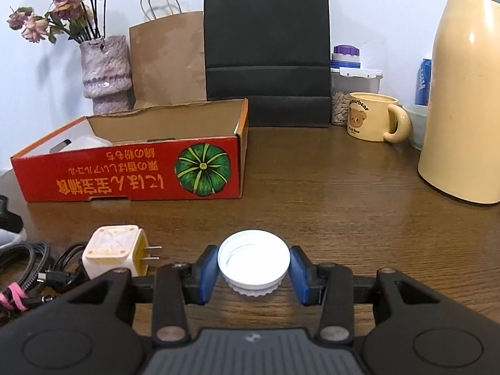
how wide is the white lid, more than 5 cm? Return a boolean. False
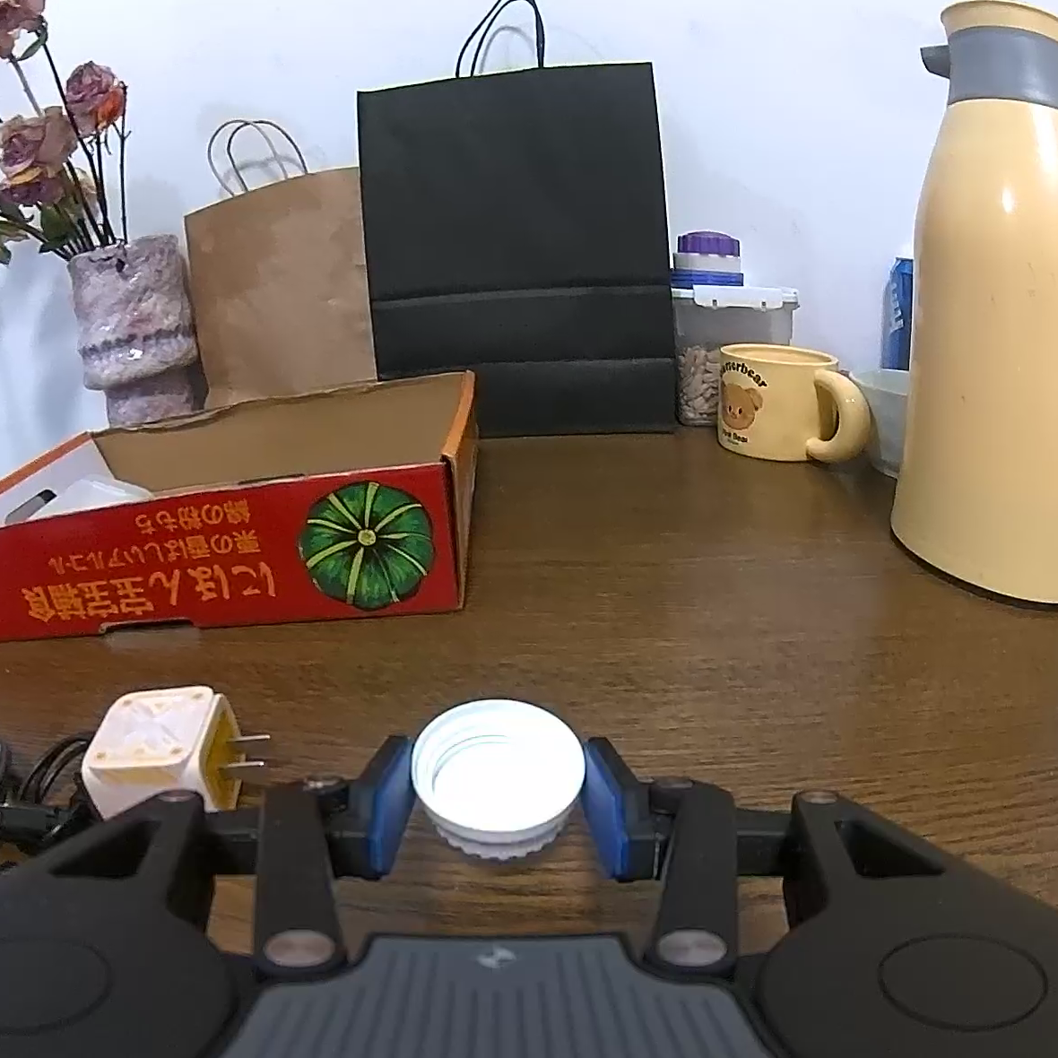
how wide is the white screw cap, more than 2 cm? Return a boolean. True
